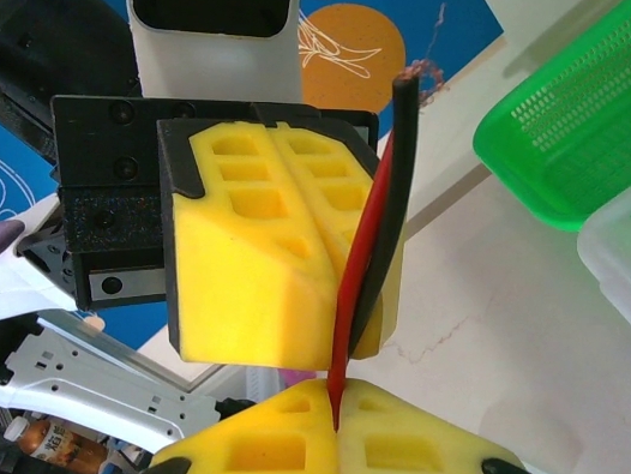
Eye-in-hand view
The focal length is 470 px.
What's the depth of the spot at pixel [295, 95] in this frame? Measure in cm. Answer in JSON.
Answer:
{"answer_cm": 15.1}
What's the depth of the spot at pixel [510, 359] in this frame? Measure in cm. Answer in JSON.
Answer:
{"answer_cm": 46.4}
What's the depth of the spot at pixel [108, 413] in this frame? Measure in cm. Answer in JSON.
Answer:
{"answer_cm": 42.6}
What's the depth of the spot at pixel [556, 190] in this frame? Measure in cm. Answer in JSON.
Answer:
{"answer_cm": 55.1}
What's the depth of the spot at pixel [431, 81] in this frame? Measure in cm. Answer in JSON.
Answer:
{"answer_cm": 64.3}
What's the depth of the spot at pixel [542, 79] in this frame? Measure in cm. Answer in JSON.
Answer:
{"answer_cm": 55.0}
